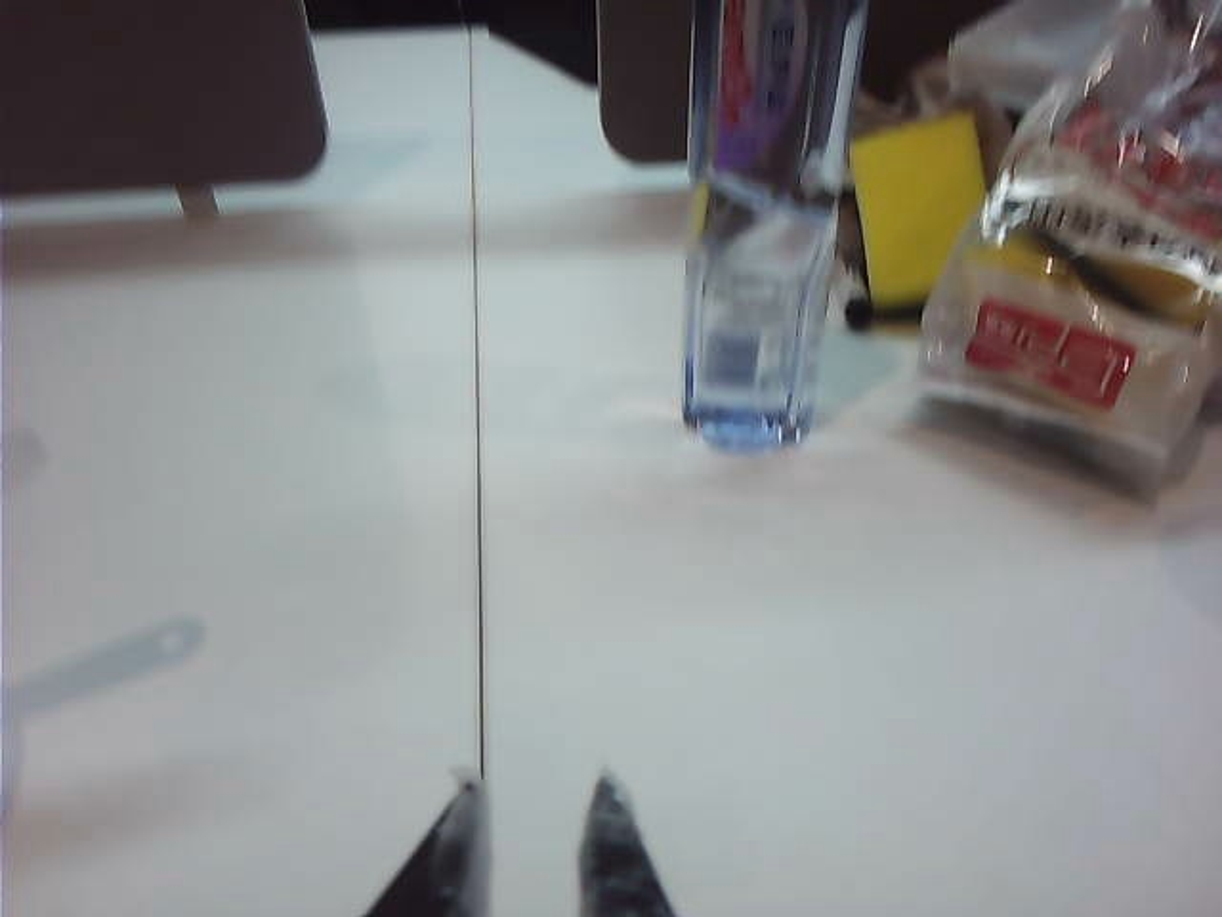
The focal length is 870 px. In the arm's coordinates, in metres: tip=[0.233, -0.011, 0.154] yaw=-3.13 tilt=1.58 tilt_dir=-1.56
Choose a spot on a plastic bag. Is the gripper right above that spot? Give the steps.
Plastic bag: pixel (1072, 314)
Where the gripper would land: below the picture
Offset right in the picture ~ 0.187 m
Offset up in the picture ~ 0.277 m
Picture right, in the arm's axes = (cos(yaw), sin(yaw)) = (cos(-3.13), sin(-3.13)) = (-1.000, -0.012)
Picture up, in the arm's axes = (-sin(yaw), cos(yaw)) = (0.012, -1.000)
Move = offset right * picture right + offset up * picture up = 0.187 * (-1.000, -0.012) + 0.277 * (0.012, -1.000) = (-0.184, -0.279) m
Target = tip + move = (0.233, -0.011) + (-0.184, -0.279) = (0.049, -0.290) m
Length of the move = sqrt((-0.184)**2 + (-0.279)**2) = 0.334 m
Lined up (within 0.02 m)? 0.334 >= 0.02, so no
